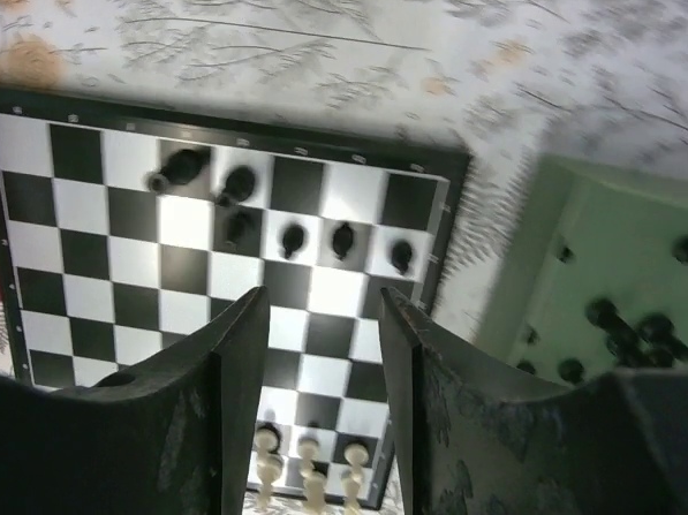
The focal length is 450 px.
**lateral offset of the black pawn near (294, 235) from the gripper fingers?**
0.6 inches left

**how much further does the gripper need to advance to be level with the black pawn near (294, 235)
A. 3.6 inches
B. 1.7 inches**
A.

